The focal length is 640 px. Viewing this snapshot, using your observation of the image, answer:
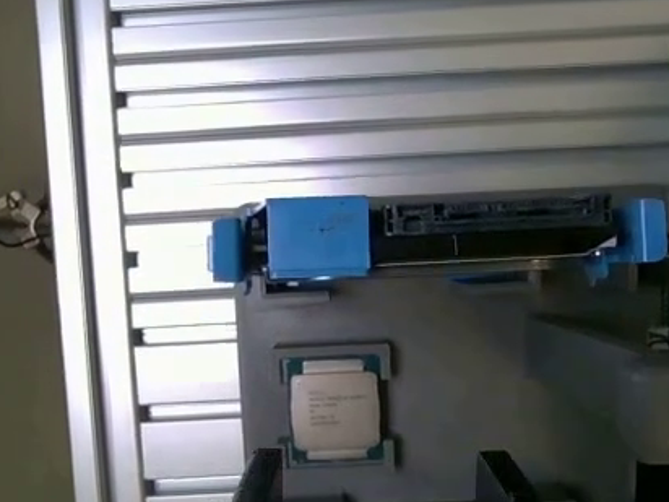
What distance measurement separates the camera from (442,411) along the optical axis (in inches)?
12.15

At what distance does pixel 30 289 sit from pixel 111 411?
899mm

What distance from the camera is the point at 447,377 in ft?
1.012

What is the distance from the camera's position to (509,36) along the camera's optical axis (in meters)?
0.315

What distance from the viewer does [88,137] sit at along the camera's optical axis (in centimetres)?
31.4

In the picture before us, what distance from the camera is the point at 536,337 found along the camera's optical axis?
292 millimetres

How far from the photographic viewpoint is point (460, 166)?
0.316 metres

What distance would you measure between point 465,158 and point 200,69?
136mm

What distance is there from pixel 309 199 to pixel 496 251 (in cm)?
4.9

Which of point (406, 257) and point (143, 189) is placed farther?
point (143, 189)

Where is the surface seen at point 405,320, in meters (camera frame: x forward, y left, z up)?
(0.308, -0.034, -0.034)

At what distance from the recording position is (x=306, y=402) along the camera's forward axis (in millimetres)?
293

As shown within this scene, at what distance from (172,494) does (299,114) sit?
20.1cm

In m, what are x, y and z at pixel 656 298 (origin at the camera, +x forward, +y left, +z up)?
(0.288, -0.145, -0.021)

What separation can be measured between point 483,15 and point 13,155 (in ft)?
3.368

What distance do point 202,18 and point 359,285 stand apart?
150mm

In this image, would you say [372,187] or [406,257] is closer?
[406,257]

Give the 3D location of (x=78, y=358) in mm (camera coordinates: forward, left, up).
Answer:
(311, 126, -53)

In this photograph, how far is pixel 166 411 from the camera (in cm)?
31.8

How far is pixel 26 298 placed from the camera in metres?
1.109
